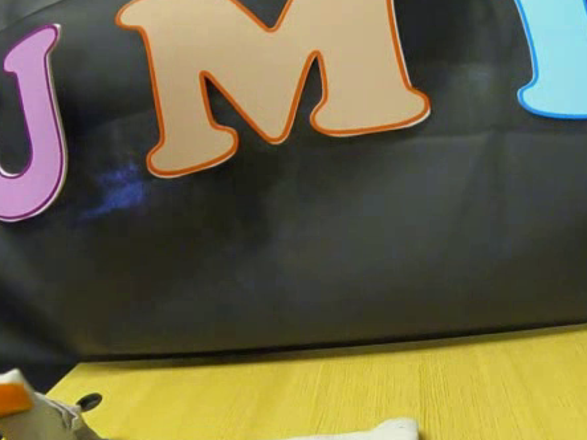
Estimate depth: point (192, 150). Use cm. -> 48.3 cm
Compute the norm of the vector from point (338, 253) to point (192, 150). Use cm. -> 22.2 cm
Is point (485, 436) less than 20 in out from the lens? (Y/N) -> Y
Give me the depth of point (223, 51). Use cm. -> 45.6 cm
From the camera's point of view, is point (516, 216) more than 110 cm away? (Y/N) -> N
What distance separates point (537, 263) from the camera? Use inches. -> 17.7 in
